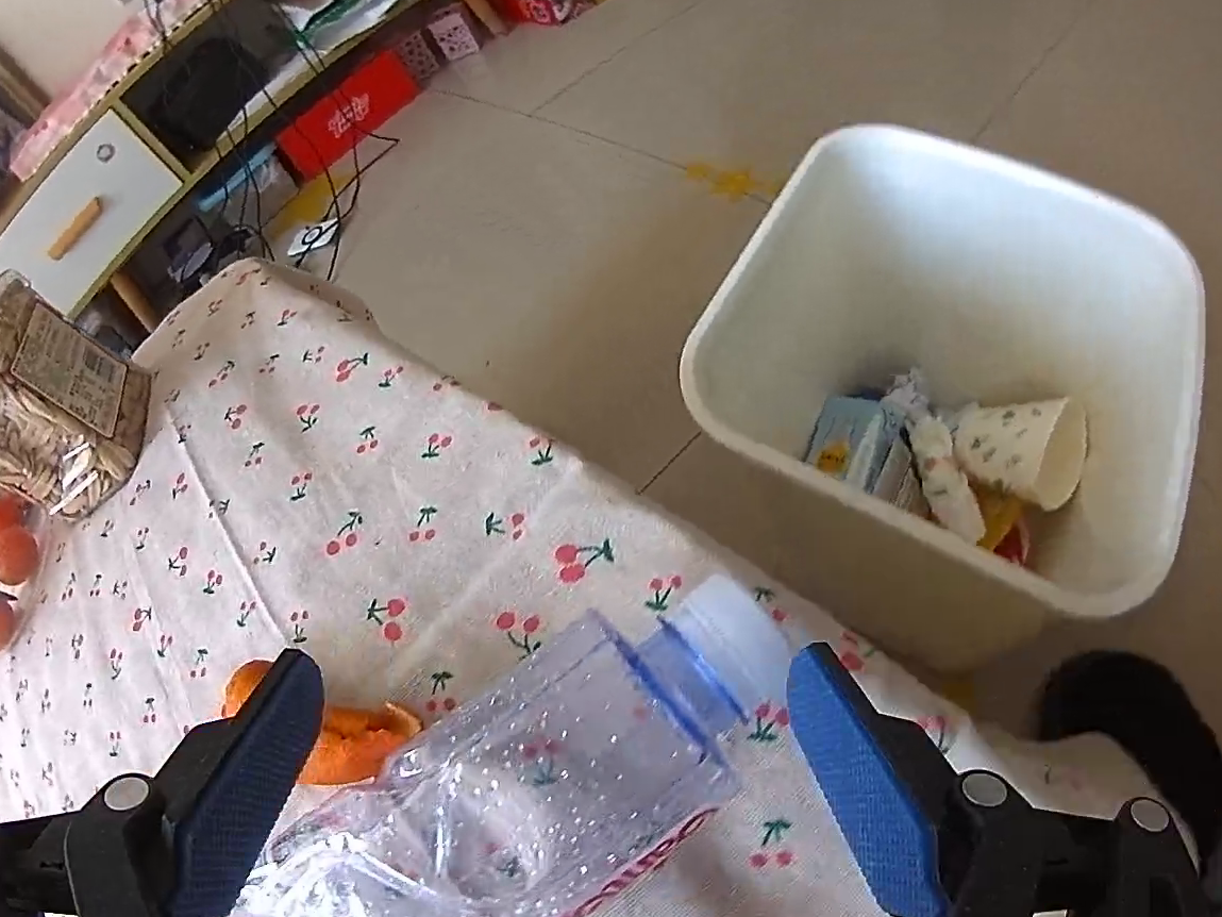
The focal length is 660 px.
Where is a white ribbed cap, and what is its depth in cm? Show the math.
Position in the image: (730, 632)
Endpoints: (709, 666), (772, 619)
Apparent size = sqrt((772 - 709)^2 + (666 - 619)^2) = 79 px
Physical size: about 1.7 cm
Distance = focal length * physical size / apparent size = 660 * 1.7 / 79 = 14.2 cm
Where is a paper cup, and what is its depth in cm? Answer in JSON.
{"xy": [1025, 449], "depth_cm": 32.3}
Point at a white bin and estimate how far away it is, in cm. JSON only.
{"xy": [901, 248], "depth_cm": 34.8}
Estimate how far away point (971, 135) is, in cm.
58.2
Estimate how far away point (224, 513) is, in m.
0.265
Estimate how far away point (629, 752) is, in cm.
12.7
